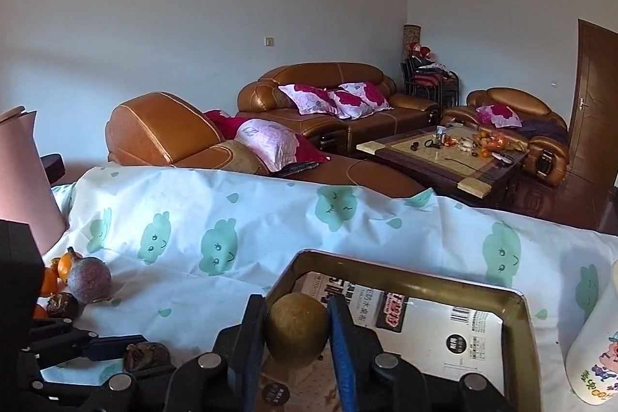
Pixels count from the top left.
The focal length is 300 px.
**Question:** To stop the dark fruit at x=89, y=278 from being pushed sideways into the yellow-green fruit at x=297, y=320, which side of the dark fruit at x=89, y=278 should a stopper go on, right or left, as the camera sees it?
**Answer:** right

**Question:** Working rightmost-first in the camera view, which should be grasped before the other, the dark fruit at x=89, y=278 or the yellow-green fruit at x=297, y=320?
**Answer:** the yellow-green fruit

